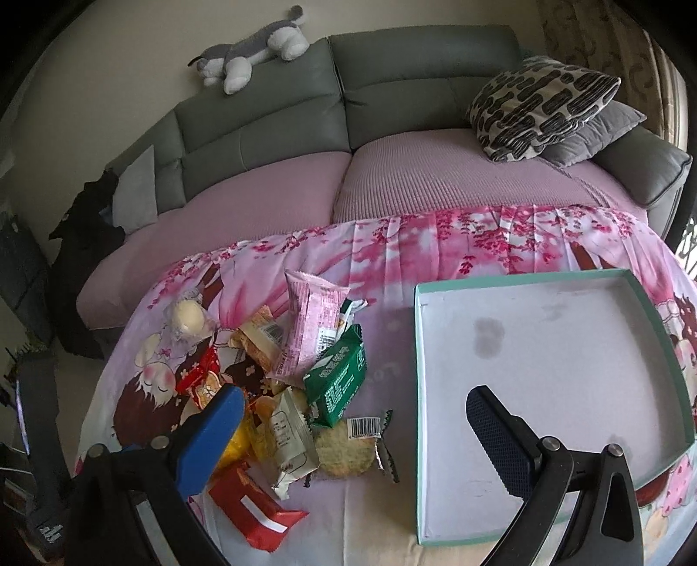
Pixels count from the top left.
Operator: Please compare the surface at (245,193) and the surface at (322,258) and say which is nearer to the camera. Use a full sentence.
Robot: Depth-wise, of the surface at (245,193) and the surface at (322,258), the nearer is the surface at (322,258).
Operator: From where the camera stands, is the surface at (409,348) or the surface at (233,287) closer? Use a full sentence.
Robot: Between the surface at (409,348) and the surface at (233,287), the one closer to the camera is the surface at (409,348).
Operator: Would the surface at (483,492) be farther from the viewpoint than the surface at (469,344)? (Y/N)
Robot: N
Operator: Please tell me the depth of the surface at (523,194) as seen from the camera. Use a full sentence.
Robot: The surface at (523,194) sits 37.7 cm from the camera.
